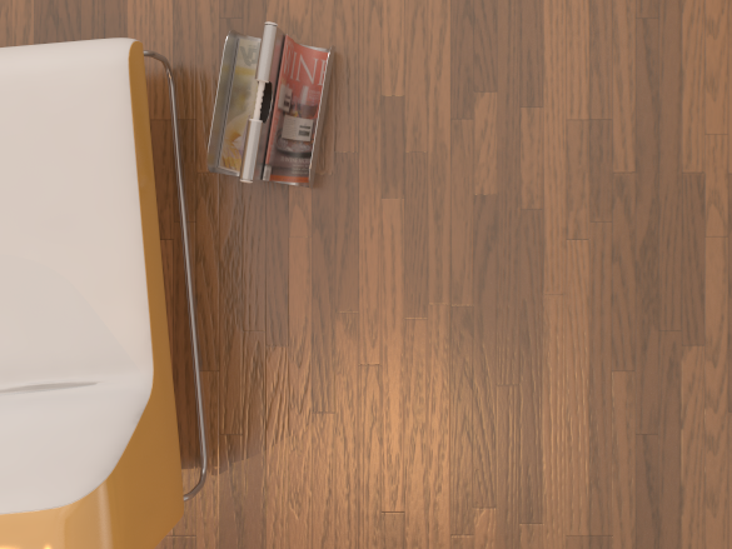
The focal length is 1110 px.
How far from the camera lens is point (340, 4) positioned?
6.94 feet

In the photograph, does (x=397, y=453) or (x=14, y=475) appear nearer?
(x=14, y=475)

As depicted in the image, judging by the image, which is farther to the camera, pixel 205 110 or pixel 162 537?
pixel 205 110

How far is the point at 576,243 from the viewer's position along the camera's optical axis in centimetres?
210

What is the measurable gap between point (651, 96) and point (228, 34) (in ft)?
2.64

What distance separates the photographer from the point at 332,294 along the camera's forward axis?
215cm

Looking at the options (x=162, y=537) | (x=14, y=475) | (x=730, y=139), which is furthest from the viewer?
(x=730, y=139)

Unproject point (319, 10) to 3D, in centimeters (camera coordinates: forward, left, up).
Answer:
(212, 9, 51)

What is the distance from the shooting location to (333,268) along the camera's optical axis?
215cm

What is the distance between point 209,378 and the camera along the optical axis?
219 cm

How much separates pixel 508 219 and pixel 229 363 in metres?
0.60

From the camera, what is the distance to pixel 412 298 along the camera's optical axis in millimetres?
2141

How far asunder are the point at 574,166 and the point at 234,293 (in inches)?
27.5

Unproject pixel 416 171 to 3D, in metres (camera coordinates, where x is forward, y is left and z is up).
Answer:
(2.12, -0.10, 0.20)

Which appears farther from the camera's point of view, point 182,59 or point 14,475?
point 182,59

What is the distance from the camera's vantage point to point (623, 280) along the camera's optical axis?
6.89 feet

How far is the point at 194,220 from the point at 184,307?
0.55ft

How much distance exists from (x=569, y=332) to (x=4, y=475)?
3.39ft

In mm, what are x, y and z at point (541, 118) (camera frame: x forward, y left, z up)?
(2095, -335, 300)

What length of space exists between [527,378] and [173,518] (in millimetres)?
700

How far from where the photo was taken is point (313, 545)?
7.18 ft

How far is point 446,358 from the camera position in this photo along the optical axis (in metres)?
2.14

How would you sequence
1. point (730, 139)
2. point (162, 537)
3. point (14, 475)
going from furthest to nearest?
point (730, 139)
point (162, 537)
point (14, 475)
